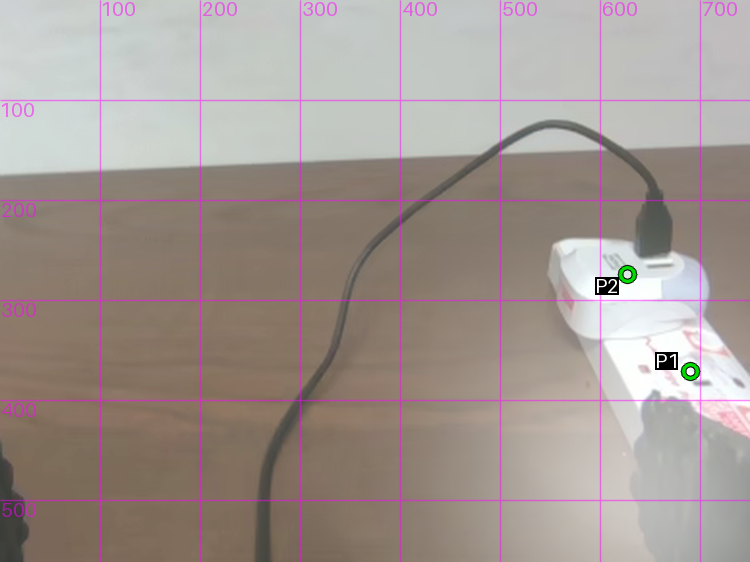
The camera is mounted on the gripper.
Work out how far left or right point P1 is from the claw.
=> 7.2 inches to the right
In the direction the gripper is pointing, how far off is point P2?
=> 8.5 inches
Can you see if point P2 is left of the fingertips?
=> No
